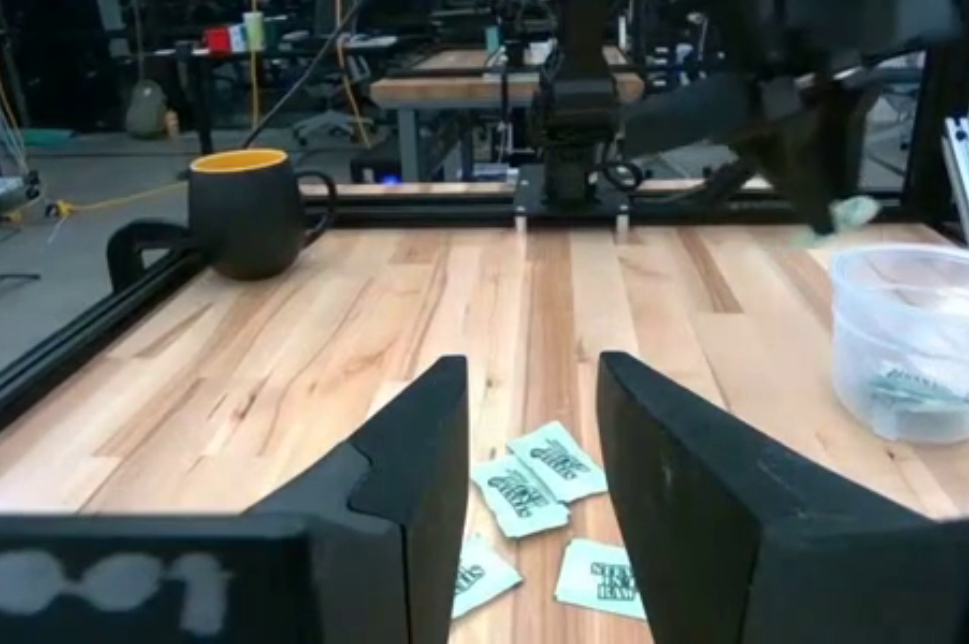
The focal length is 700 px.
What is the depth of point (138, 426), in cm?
42.7
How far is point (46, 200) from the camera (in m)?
3.601
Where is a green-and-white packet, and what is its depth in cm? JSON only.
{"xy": [521, 503], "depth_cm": 34.9}
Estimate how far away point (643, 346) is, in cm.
49.8
